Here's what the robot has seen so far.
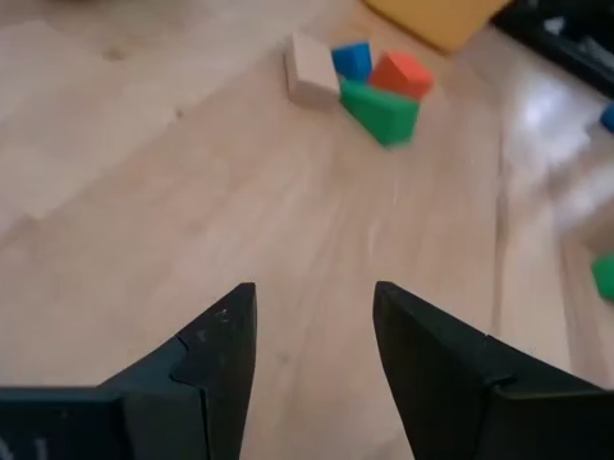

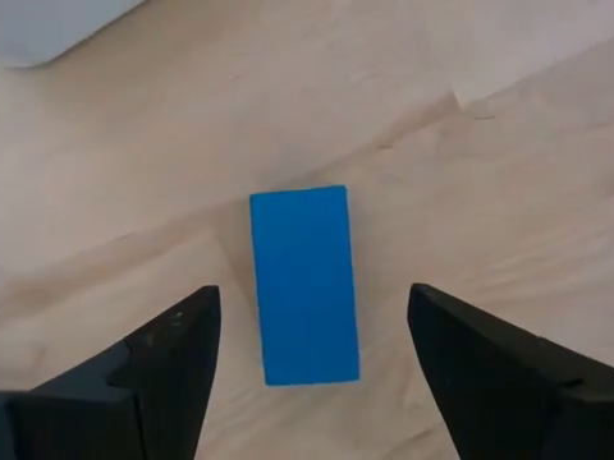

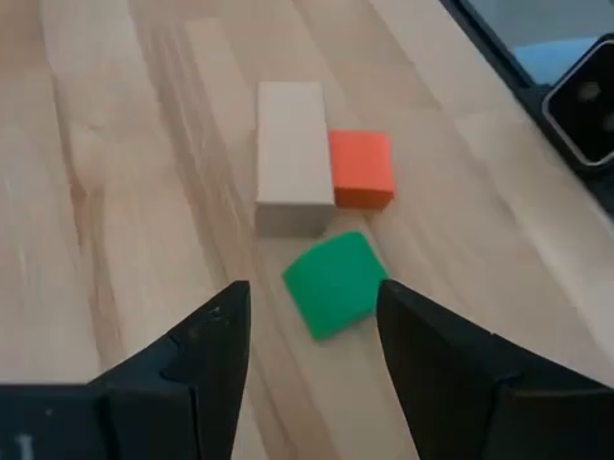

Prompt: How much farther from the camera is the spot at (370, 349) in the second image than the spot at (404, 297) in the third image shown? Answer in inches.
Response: 1.6in

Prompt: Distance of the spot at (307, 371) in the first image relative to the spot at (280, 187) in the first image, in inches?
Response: approx. 3.6in

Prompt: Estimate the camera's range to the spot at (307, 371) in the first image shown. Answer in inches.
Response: approx. 5.8in

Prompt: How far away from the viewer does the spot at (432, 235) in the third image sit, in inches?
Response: approx. 7.3in

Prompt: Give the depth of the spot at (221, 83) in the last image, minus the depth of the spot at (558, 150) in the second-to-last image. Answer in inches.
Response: 2.9in

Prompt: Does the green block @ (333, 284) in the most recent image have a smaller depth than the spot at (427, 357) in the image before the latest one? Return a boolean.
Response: false

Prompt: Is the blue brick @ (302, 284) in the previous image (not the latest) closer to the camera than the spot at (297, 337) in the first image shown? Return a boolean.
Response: true

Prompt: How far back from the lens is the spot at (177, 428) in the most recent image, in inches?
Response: approx. 2.0in

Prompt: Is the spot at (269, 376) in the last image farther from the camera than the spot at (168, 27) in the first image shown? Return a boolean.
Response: false

